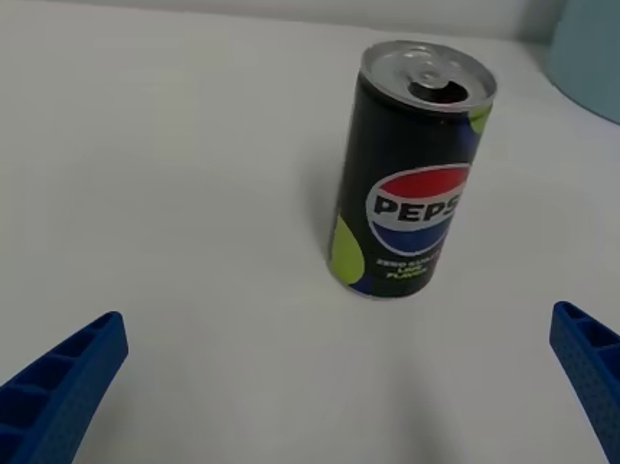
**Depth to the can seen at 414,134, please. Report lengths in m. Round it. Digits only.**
0.20

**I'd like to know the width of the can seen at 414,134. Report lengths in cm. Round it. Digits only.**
5

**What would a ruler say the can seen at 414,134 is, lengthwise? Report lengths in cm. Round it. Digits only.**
11

